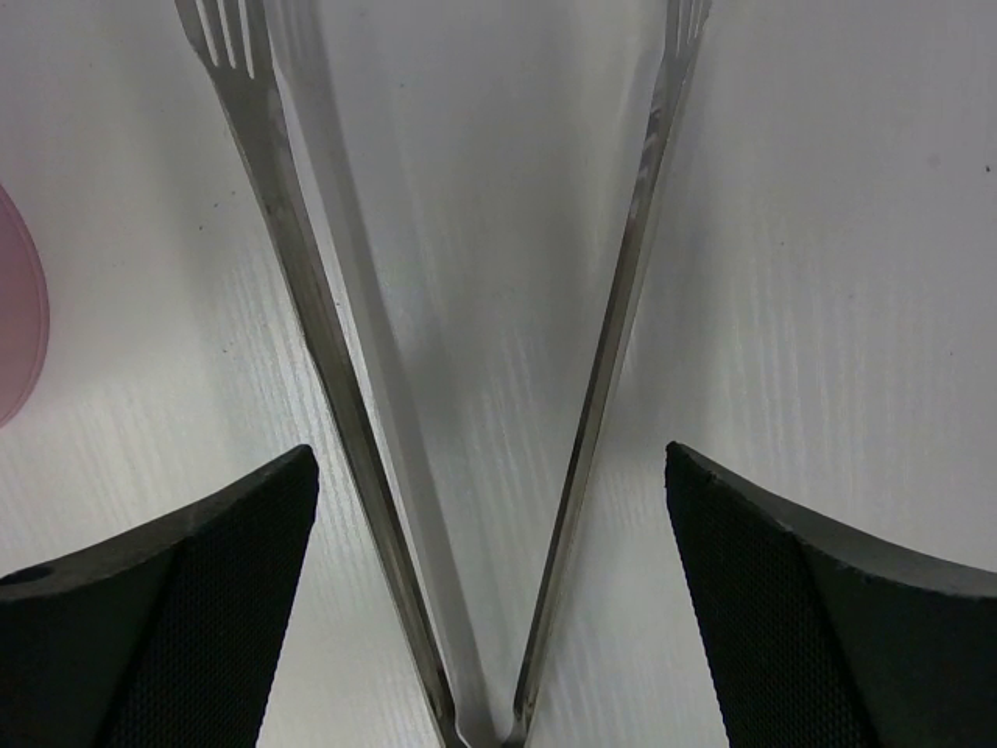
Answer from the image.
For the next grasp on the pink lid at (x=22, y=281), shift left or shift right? Left
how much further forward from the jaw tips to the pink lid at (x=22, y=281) Approx. 0.047 m
